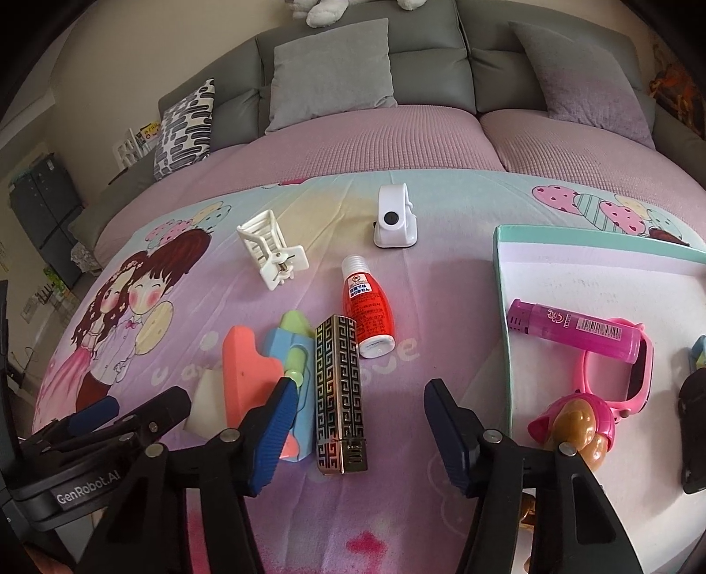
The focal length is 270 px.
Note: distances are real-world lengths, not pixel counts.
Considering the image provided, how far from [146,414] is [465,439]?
0.446 ft

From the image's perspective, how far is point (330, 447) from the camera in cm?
11.1

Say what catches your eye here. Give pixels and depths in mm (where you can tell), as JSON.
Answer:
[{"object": "pink tube", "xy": [574, 330], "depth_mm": 103}, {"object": "bed blanket", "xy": [397, 442], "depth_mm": 120}, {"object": "black toy car", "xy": [695, 424]}]

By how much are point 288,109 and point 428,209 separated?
27.11 inches

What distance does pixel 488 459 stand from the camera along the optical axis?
64mm

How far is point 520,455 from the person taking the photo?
6.1 cm

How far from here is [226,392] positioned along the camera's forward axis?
118 mm

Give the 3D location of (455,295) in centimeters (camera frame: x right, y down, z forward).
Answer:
(6.2, -1.0, 16.4)

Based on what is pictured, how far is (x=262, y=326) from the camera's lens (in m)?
0.19

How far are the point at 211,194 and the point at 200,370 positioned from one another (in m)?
0.43

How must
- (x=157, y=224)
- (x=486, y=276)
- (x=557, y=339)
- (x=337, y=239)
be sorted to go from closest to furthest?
(x=557, y=339) < (x=486, y=276) < (x=337, y=239) < (x=157, y=224)

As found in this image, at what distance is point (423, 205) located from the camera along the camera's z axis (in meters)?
0.23

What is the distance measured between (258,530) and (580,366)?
18.4 cm

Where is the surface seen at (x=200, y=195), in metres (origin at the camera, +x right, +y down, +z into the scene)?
(-0.336, -0.248, 0.472)

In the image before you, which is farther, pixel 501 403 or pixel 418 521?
pixel 501 403

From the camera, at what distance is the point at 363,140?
0.41 m

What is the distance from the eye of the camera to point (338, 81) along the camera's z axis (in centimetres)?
55.2

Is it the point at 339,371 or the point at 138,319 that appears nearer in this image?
the point at 339,371
